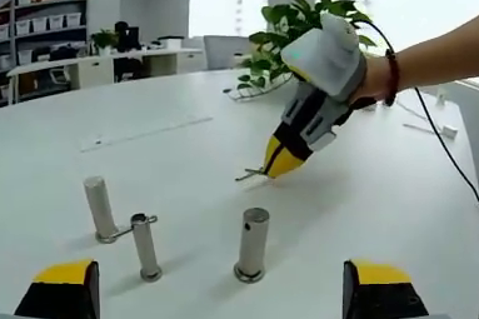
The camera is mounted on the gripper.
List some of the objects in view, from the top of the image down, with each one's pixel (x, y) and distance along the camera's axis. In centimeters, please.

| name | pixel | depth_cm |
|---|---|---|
| white storage bin | [55, 21] | 385.9 |
| green potted plant | [105, 40] | 297.9 |

